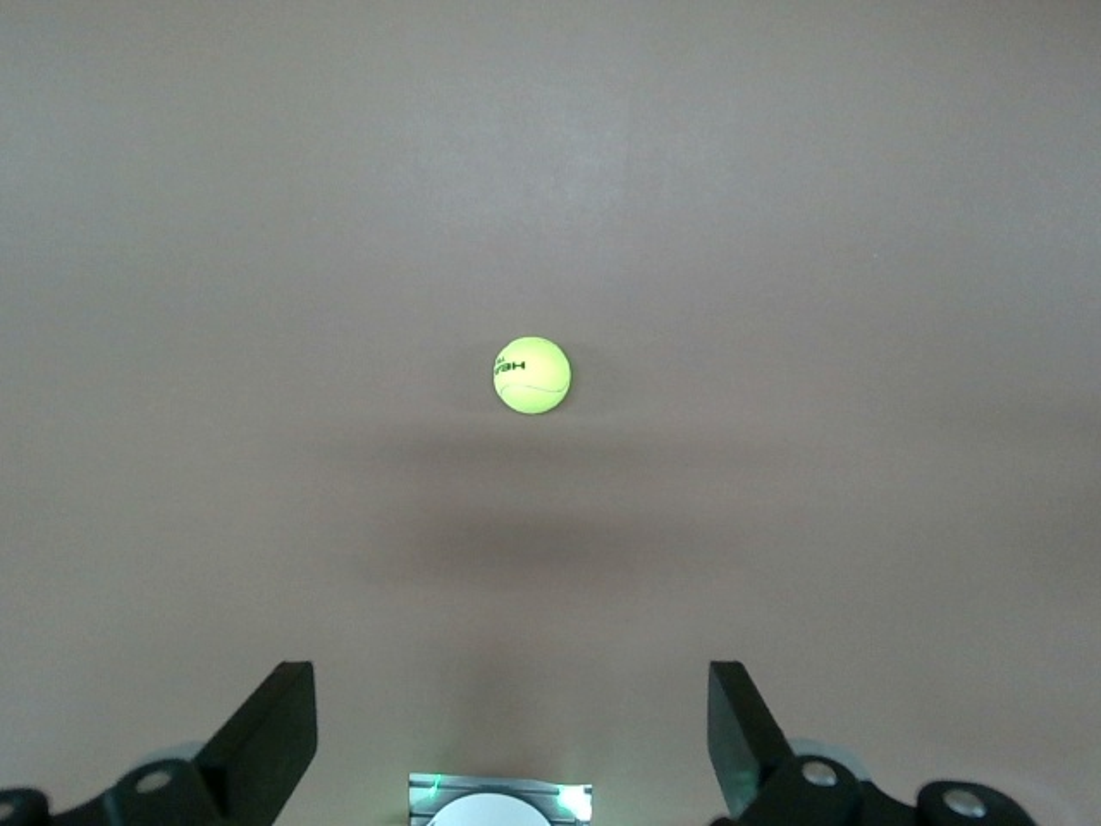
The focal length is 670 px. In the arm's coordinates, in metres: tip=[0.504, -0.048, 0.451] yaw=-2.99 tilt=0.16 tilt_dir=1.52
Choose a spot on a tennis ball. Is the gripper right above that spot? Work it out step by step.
Tennis ball: at (534, 365)
Where the gripper would land: (558, 377)
Offset right in the picture ≈ -0.020 m
Offset up in the picture ≈ 0.011 m
Picture right, in the arm's axes = (cos(yaw), sin(yaw)) = (cos(-2.99), sin(-2.99)) = (-0.989, -0.151)
Picture up, in the arm's axes = (-sin(yaw), cos(yaw)) = (0.151, -0.989)
Move = offset right * picture right + offset up * picture up = -0.020 * (-0.989, -0.151) + 0.011 * (0.151, -0.989) = (0.021, -0.008) m
Target = tip + move = (0.504, -0.048) + (0.021, -0.008) = (0.525, -0.056) m
Length of the move = sqrt(0.021^2 + (-0.008)^2) = 0.022 m
Lined up (within 0.02 m)? 0.022 >= 0.02, so no
